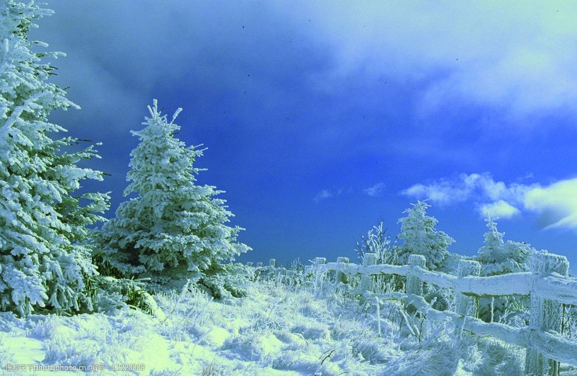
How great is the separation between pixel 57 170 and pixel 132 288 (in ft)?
7.34

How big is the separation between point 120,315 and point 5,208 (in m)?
2.14

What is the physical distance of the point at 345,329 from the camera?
628 centimetres

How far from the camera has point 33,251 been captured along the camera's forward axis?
208 inches

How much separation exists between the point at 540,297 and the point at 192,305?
5537 millimetres

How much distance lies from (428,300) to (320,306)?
4341 millimetres

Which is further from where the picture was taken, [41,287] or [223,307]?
[223,307]

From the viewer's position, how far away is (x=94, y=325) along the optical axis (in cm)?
508

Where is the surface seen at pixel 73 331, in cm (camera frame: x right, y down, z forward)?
(-264, 176, 469)

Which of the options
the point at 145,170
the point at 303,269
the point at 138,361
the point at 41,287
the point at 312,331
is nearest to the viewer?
the point at 138,361

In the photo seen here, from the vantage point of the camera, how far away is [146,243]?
27.0 feet

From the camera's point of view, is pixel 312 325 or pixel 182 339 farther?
pixel 312 325

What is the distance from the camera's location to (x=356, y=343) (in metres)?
5.44

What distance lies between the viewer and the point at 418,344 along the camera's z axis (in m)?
5.12

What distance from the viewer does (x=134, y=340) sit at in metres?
4.34

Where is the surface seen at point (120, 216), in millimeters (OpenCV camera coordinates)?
(-3940, 664, 8977)

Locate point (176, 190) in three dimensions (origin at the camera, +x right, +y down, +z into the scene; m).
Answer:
(-2.57, 0.06, 8.78)

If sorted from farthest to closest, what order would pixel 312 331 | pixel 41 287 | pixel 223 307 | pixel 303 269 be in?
pixel 303 269 > pixel 223 307 > pixel 312 331 > pixel 41 287

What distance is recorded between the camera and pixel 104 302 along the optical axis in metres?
5.86

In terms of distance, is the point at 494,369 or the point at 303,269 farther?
the point at 303,269

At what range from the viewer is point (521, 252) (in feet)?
40.8

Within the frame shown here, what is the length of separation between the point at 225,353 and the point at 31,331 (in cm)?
228

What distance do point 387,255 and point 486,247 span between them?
4.73 metres
